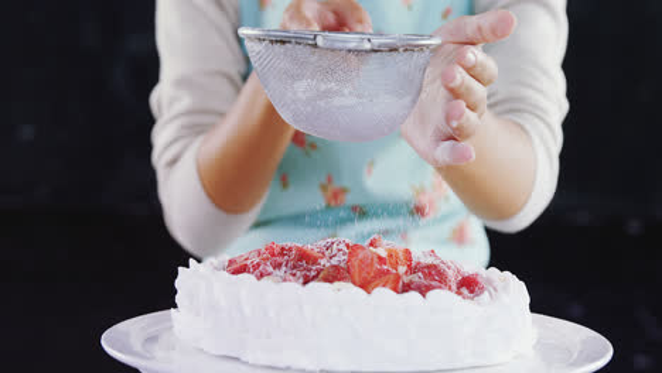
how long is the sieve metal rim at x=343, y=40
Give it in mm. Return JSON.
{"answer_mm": 158}
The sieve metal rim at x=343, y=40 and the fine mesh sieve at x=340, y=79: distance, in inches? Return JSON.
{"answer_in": 1.8}
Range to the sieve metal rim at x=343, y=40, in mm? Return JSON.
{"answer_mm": 1169}
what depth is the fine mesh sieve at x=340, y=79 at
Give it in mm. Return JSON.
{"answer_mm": 1204}
